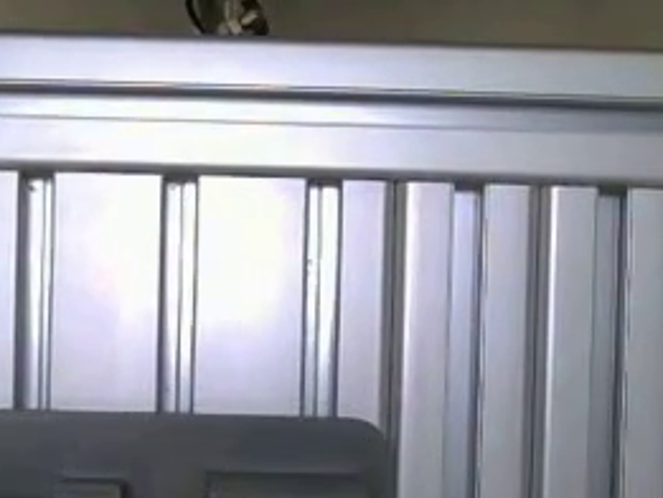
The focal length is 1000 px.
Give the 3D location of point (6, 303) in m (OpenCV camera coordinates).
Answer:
(-0.090, 0.015, 0.270)

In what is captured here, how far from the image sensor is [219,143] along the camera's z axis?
0.918ft

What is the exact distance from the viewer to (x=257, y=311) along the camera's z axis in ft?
0.91

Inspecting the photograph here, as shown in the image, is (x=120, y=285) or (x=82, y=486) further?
(x=120, y=285)

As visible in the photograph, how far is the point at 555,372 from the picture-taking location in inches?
11.18

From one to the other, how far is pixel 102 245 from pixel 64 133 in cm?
3.3

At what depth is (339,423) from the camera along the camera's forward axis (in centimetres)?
26.9

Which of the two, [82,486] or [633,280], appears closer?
[82,486]

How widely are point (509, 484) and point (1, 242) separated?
15.7 centimetres

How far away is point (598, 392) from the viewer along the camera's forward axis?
0.941ft

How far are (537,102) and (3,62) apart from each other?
0.15 m

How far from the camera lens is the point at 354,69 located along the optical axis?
0.938ft

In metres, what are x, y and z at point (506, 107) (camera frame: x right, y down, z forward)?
(0.048, -0.039, 0.291)

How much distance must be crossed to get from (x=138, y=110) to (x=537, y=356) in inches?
5.16

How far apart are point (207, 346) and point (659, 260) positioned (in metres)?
0.13

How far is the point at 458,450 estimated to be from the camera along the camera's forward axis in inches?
11.03

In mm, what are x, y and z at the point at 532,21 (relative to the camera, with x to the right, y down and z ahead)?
(222, -252, 1178)

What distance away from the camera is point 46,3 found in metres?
1.13

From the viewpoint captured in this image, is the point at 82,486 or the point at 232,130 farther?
the point at 232,130

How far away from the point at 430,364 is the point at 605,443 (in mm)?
55

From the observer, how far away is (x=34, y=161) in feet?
0.90
